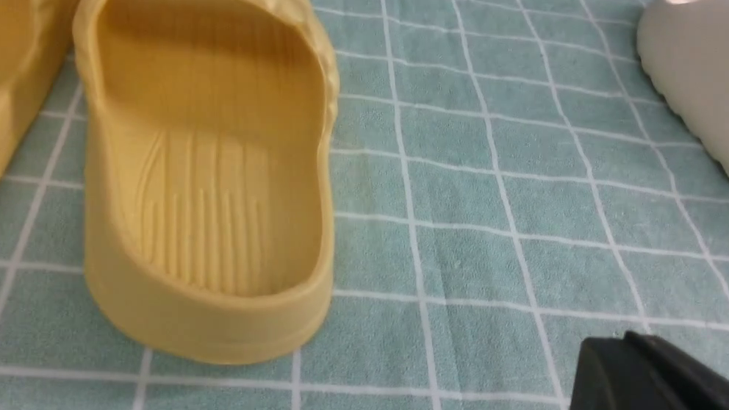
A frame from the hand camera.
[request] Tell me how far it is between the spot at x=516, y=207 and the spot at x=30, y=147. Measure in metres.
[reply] 0.203
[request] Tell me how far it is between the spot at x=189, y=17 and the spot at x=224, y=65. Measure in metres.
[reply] 0.036
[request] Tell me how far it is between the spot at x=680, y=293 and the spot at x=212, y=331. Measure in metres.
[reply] 0.200
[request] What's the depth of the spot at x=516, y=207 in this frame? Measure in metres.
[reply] 0.298
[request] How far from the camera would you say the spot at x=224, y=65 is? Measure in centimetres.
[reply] 30.3
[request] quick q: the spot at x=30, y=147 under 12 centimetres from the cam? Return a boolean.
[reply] False
